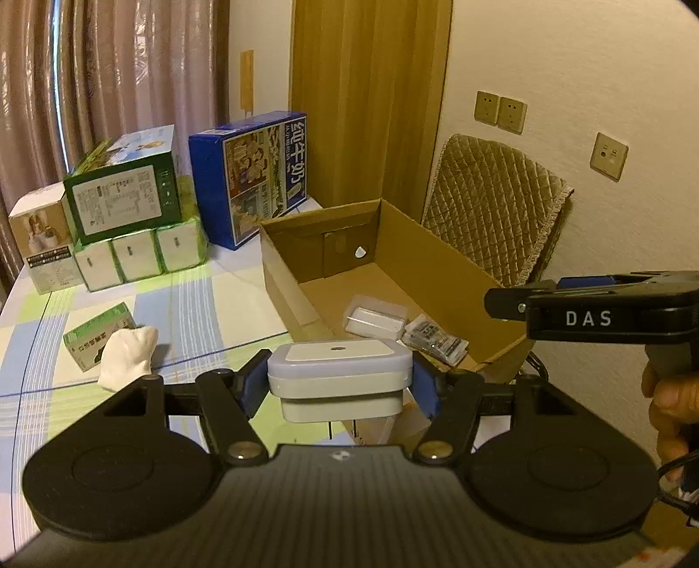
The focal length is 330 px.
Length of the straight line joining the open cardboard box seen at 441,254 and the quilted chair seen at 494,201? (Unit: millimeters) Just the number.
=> 465
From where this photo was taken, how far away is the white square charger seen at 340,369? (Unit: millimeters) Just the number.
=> 122
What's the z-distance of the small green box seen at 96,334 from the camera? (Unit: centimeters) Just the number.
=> 35.5
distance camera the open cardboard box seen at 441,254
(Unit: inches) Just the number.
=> 17.3
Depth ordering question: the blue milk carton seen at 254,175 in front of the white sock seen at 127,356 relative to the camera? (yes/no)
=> no
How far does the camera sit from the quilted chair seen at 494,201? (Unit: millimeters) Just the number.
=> 783
